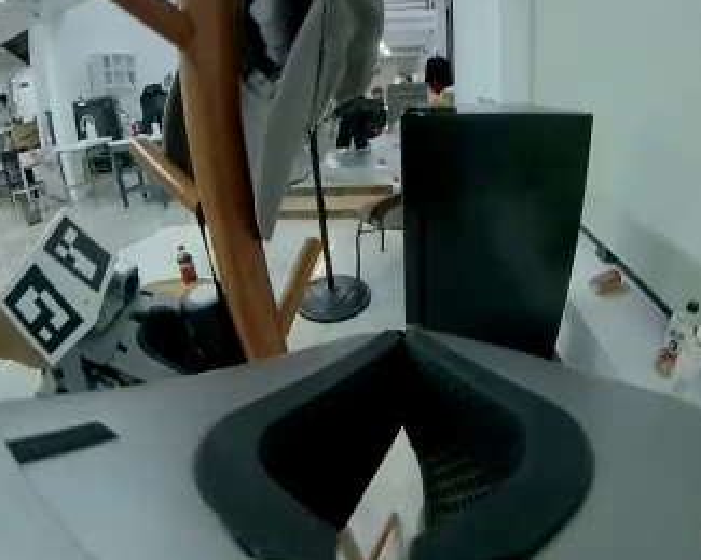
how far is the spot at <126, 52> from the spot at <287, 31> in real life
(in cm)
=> around 561.8 cm
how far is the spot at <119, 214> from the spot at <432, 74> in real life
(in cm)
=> around 450.3 cm
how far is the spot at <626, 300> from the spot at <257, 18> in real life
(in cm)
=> around 128.3 cm
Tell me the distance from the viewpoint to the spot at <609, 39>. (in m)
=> around 0.722 m
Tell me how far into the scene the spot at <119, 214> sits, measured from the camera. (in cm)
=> around 318.0 cm
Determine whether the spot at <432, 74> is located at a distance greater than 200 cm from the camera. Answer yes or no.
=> yes
